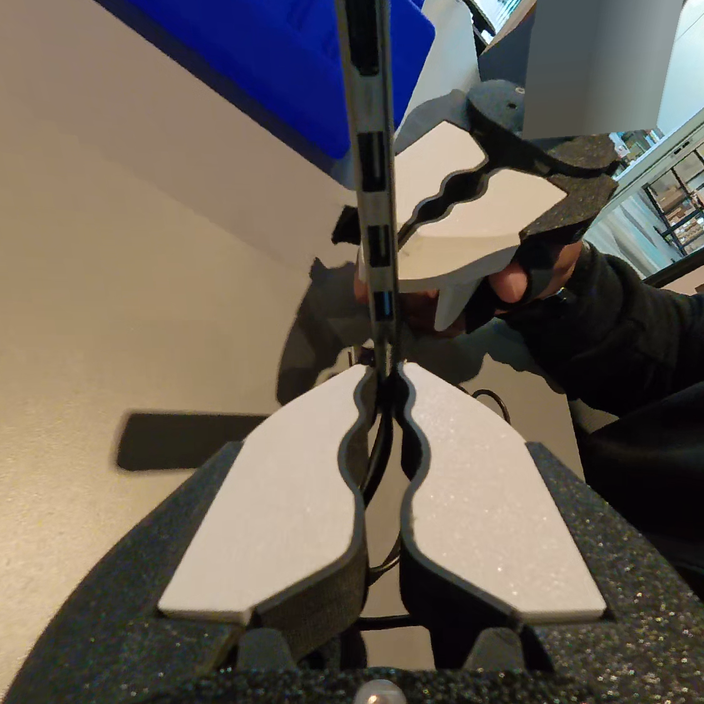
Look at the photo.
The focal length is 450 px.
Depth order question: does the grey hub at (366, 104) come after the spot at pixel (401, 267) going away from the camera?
Nope
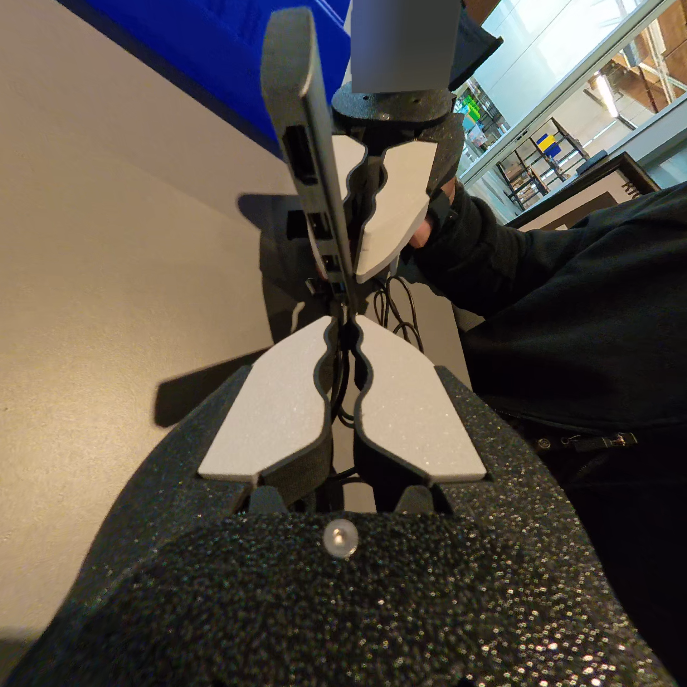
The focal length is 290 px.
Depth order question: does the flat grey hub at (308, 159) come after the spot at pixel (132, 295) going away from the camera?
Nope
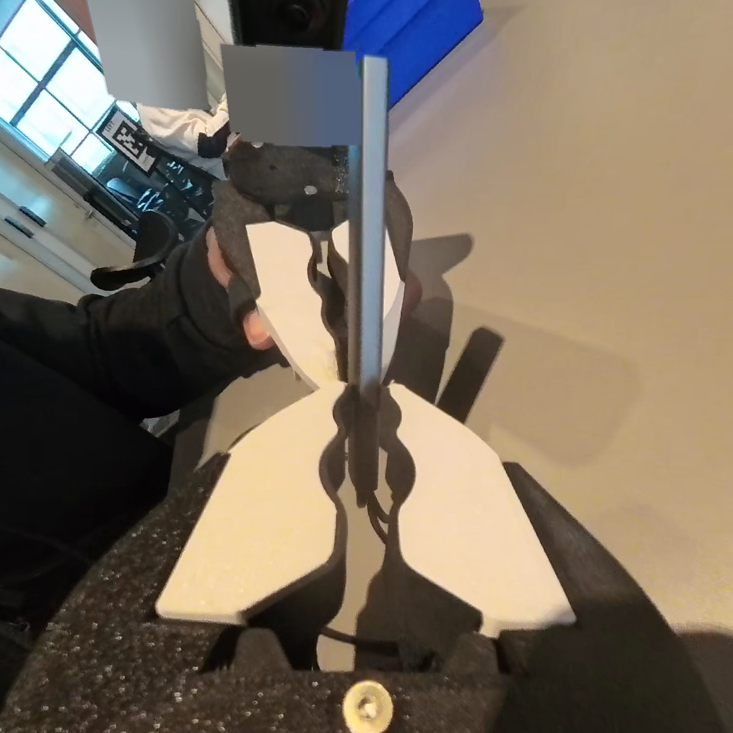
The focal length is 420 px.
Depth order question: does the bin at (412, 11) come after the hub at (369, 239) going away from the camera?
Yep
